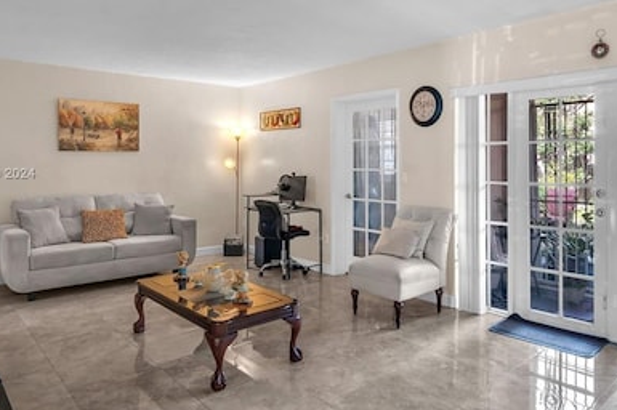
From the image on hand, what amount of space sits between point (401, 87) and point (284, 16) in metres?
1.46

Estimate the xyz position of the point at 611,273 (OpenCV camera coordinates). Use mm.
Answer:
(2133, 475, 3203)

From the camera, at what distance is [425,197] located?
425 cm

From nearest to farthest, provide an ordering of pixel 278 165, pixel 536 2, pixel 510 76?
pixel 536 2 < pixel 510 76 < pixel 278 165

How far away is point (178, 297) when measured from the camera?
3.19m

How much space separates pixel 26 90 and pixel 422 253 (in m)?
4.44

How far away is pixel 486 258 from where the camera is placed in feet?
13.0

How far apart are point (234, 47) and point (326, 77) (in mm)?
1234

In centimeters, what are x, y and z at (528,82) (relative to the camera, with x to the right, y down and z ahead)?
(168, -94, 343)

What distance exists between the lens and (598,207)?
322cm

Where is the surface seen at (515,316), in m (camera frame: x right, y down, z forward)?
(1.69, 0.90, 3.79)

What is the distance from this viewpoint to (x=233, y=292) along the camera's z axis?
3120 millimetres

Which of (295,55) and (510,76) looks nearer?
(510,76)

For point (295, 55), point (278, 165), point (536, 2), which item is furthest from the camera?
point (278, 165)

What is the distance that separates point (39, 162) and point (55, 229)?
34.1 inches

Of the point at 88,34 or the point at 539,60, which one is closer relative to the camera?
the point at 539,60

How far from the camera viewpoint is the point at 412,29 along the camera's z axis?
3.66 meters

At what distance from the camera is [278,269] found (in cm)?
568

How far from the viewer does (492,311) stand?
12.9ft

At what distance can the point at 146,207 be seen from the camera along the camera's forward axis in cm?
549

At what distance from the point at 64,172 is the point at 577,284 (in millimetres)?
5244

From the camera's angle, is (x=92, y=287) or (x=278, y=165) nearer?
(x=92, y=287)

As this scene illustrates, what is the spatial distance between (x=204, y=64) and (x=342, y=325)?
318 cm
